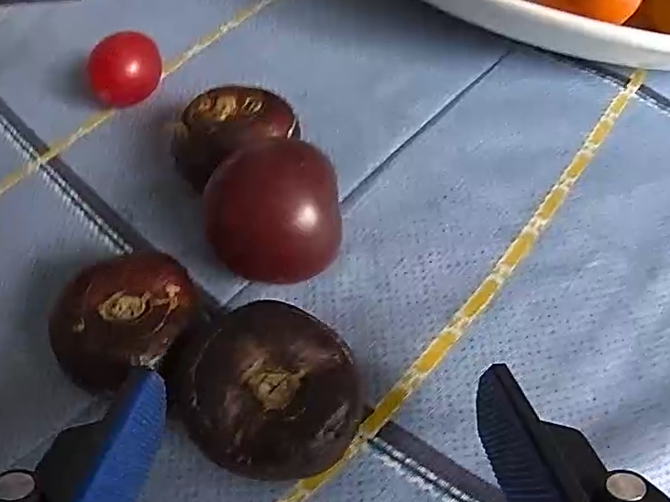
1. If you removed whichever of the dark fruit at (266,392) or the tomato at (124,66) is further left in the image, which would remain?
the dark fruit
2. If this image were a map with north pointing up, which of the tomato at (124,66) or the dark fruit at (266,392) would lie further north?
the tomato
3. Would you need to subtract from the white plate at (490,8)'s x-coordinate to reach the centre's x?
yes
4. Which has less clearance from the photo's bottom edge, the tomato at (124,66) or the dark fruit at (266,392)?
the dark fruit
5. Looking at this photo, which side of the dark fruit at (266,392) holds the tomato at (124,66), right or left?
left
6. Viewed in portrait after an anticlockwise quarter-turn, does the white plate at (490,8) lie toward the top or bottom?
top
